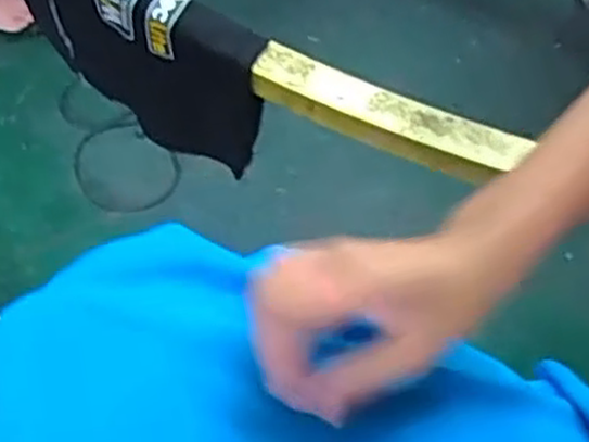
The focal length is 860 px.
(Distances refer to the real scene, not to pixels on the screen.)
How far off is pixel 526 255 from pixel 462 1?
1379 millimetres

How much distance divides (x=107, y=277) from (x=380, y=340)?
16.8 centimetres

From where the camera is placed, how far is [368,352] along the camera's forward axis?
0.414 metres

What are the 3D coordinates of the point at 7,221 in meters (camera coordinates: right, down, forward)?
(-0.509, 0.000, 1.492)

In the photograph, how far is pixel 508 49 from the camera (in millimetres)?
1787

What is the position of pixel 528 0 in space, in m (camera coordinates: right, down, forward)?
(0.478, -0.450, 1.793)

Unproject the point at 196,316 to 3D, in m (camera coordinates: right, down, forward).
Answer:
(-0.054, 0.052, 0.466)

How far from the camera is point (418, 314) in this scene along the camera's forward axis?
421mm

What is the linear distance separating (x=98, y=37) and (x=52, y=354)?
55.3 centimetres

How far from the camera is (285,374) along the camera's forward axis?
402mm

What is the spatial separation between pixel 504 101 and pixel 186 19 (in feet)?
3.786

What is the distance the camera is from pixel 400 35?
170.4cm

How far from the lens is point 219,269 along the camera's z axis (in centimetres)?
49.2

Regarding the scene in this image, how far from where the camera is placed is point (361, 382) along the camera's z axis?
413mm

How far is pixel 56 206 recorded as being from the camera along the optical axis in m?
1.516

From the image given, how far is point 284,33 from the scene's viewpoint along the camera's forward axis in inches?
64.39

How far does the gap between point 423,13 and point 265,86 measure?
0.970 metres

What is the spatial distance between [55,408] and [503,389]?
0.245m
